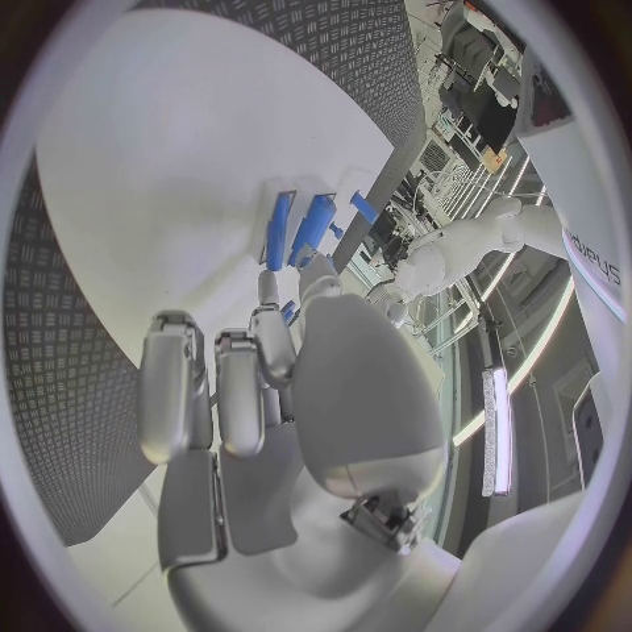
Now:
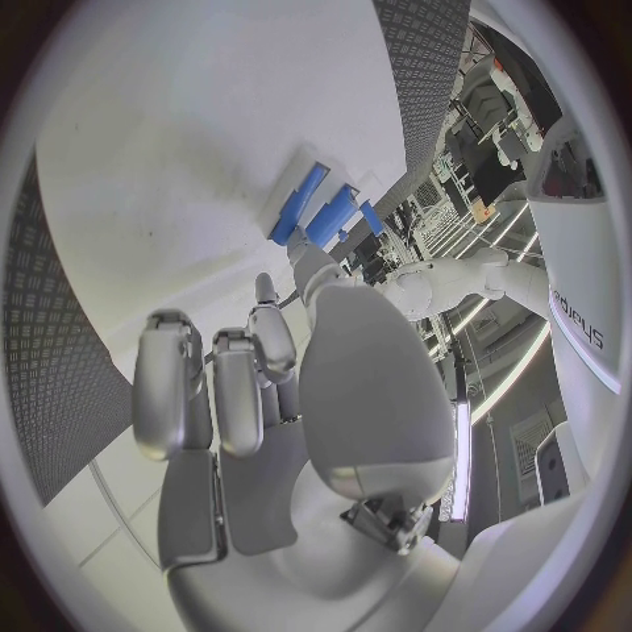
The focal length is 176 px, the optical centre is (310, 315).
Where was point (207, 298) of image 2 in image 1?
[224, 322]
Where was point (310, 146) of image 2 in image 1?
[273, 180]
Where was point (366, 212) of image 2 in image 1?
[358, 204]
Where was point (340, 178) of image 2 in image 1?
[309, 193]
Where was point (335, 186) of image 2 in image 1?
[306, 202]
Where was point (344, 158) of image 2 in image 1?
[313, 171]
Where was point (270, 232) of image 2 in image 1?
[260, 256]
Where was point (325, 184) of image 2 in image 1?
[297, 204]
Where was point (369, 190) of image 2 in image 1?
[354, 183]
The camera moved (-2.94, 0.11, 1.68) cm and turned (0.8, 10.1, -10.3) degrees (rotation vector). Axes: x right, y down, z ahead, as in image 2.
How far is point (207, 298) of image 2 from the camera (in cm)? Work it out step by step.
In image 1: (224, 322)
Lens distortion: too large to triangulate
Depth: about 13.9 cm
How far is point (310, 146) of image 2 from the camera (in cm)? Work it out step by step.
In image 1: (273, 180)
Lens distortion: too large to triangulate
Depth: about 8.4 cm
